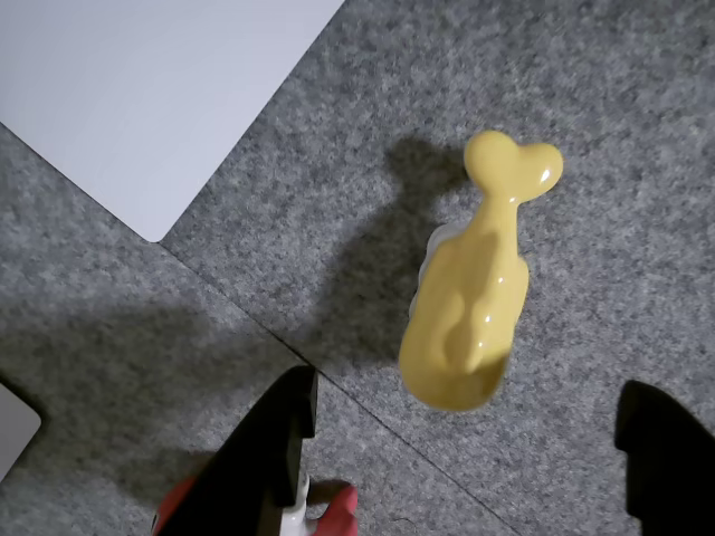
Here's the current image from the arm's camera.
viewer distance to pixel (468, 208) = 16.4 cm.
